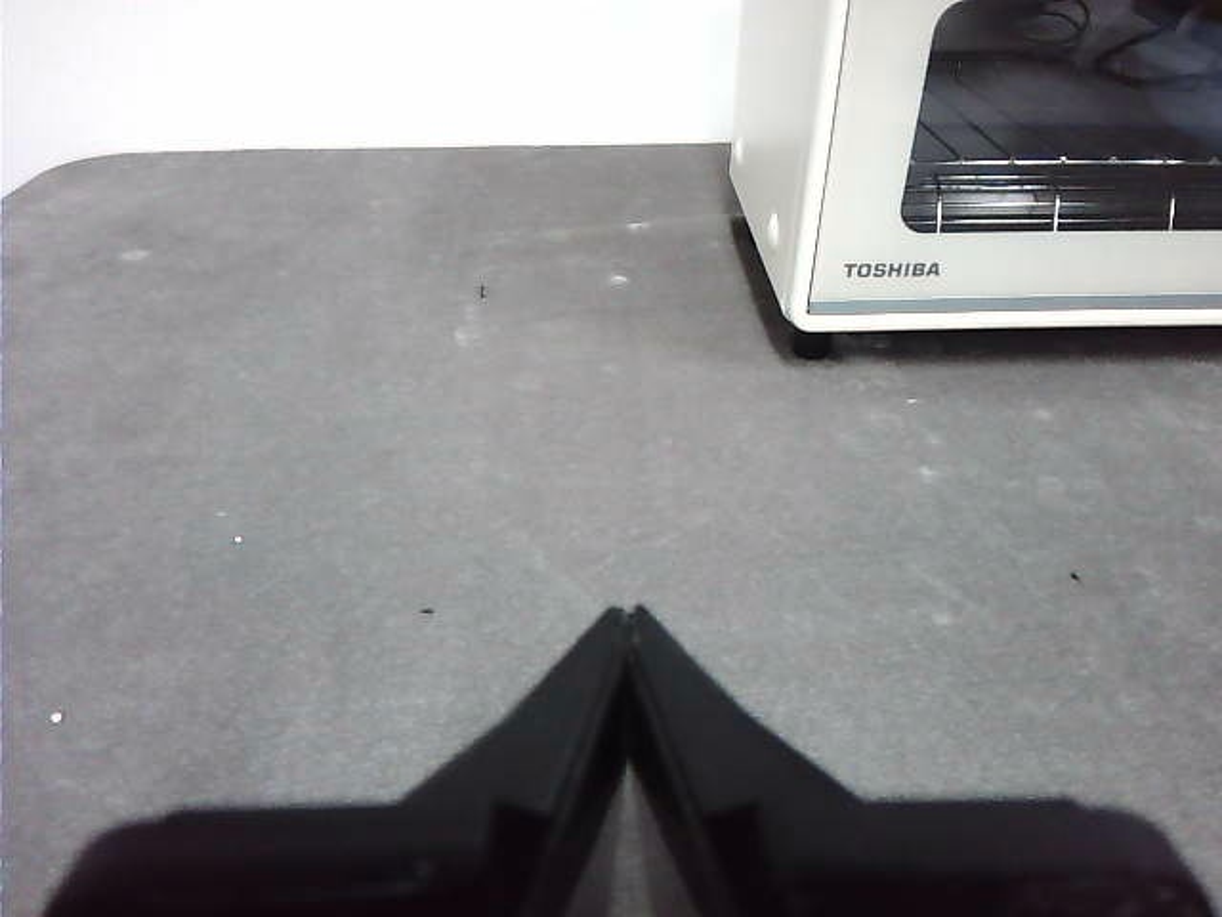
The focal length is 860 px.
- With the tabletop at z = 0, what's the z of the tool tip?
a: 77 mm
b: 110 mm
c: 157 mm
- b
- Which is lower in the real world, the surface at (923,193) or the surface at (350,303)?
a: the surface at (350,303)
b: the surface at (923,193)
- a
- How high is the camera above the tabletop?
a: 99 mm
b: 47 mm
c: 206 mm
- c
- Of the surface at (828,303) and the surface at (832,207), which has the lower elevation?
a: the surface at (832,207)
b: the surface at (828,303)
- b
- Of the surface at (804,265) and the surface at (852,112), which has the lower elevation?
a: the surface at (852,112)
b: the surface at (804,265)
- b
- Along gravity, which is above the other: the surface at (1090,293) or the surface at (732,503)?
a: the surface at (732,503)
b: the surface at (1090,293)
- b
